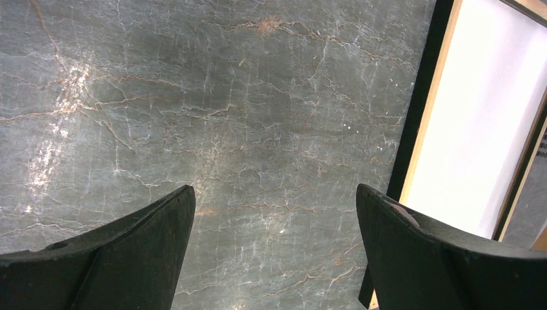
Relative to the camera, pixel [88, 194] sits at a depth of 8.0in.
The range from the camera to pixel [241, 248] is 11.0in.
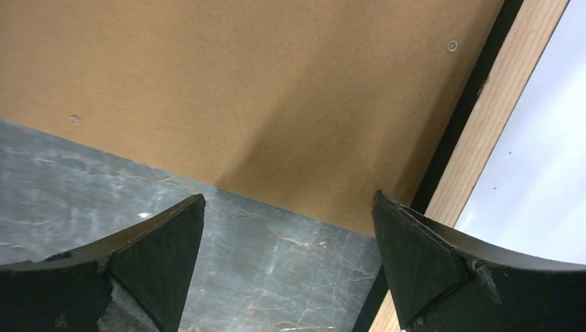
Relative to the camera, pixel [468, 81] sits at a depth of 5.3in.
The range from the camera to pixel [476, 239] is 3.5in.
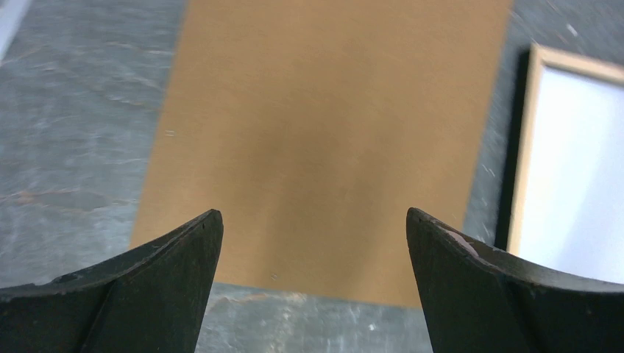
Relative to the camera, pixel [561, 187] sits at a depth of 14.3in.
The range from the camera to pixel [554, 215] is 14.3in.
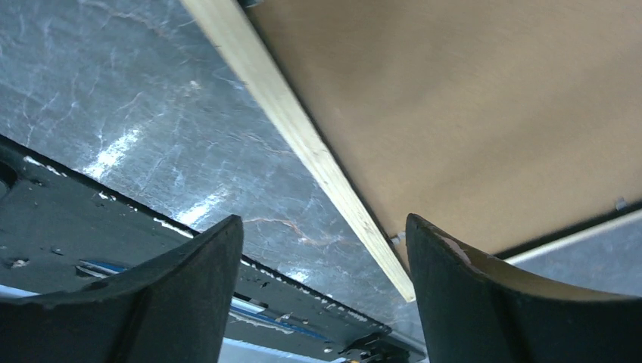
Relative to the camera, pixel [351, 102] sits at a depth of 6.7in.
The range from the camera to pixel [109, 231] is 7.9in.
